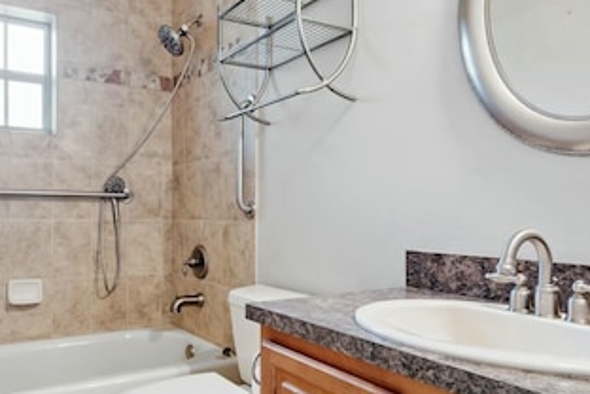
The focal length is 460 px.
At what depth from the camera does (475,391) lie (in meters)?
0.71

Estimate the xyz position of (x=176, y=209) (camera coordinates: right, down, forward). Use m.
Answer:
(-0.72, 0.07, 2.67)

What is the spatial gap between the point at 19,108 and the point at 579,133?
7.83 feet

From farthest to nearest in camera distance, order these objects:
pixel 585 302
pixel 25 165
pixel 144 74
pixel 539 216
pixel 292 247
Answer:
1. pixel 144 74
2. pixel 25 165
3. pixel 292 247
4. pixel 539 216
5. pixel 585 302

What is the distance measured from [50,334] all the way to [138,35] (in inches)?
69.6

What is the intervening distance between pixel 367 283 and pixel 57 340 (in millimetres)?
1676

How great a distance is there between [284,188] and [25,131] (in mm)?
1436

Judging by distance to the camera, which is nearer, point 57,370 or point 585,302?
point 585,302

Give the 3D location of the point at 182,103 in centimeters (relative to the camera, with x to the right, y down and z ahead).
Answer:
(-67, -54, 262)

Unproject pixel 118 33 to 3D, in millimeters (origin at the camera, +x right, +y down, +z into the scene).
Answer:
(-1032, -945, 2529)

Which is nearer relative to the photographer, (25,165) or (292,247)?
(292,247)

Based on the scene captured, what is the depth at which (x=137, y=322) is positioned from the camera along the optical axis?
2.56m

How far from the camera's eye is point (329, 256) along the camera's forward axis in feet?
5.64

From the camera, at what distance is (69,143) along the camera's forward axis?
2347mm

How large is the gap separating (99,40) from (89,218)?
3.30ft

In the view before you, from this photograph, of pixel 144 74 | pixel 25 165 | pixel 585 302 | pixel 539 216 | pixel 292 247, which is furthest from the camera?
pixel 144 74

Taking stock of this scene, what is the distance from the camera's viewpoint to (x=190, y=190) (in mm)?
2531

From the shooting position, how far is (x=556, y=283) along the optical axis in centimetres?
115

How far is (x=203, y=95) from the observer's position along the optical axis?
2423 millimetres

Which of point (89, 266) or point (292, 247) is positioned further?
point (89, 266)

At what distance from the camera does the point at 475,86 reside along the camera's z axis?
130 cm

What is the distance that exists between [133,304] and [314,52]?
5.62 ft

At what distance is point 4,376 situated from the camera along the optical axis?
1.99m
